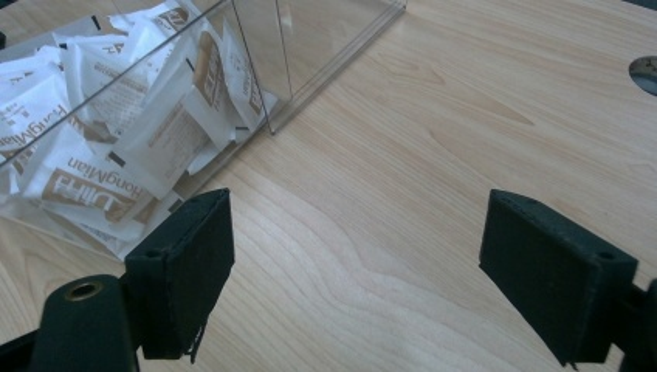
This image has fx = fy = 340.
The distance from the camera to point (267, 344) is 18.0 cm.
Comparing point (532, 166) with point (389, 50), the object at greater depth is point (389, 50).
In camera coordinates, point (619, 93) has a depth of 25.3 cm.
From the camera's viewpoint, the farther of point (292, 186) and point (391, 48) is point (391, 48).
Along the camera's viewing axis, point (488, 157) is 23.1 cm out.
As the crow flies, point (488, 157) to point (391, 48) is 12.7 cm.
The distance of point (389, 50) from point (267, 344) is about 24.5 cm.
